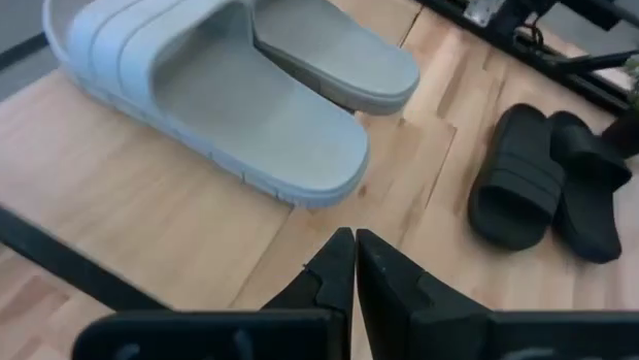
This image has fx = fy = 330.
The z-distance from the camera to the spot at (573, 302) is 43.5 cm.
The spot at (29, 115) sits 24.0 cm from the camera.
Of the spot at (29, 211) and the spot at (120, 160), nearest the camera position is the spot at (29, 211).
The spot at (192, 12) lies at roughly 24.1 cm from the camera.
